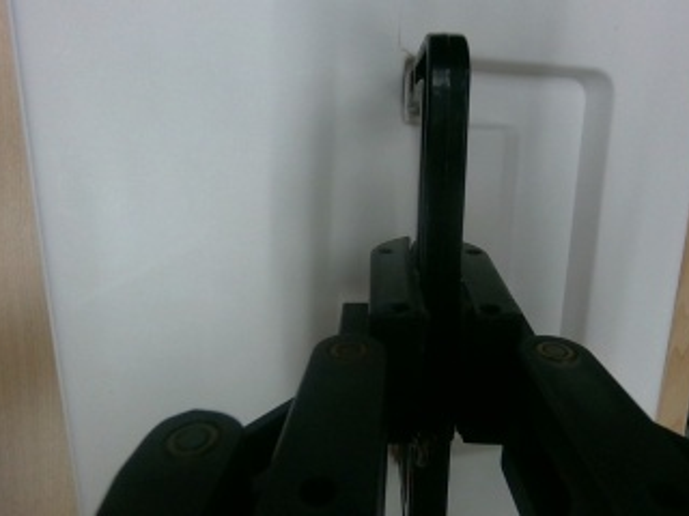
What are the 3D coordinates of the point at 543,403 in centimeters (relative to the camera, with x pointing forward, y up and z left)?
(6.2, -2.0, -2.7)

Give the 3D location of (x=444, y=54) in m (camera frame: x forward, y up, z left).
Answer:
(0.075, 0.033, -0.016)

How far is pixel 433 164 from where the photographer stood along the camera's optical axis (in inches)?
3.11

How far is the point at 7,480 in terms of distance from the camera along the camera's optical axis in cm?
27.8

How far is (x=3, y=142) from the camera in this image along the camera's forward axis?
0.807ft

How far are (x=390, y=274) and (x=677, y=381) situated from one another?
16.70 inches

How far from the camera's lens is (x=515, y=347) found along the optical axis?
76 millimetres

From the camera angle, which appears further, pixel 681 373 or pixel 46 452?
pixel 681 373

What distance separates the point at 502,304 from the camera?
8.0cm

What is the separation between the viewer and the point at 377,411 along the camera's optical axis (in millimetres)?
61

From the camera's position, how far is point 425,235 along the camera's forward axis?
0.08m

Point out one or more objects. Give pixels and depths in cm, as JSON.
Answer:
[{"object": "upright black handle", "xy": [444, 151], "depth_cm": 7.8}]

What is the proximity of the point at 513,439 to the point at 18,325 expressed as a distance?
10.91 inches

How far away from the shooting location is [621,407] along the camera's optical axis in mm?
59

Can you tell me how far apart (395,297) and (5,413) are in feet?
0.93

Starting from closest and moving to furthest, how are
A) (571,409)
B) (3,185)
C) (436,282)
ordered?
(571,409) < (436,282) < (3,185)

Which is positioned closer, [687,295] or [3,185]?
[3,185]
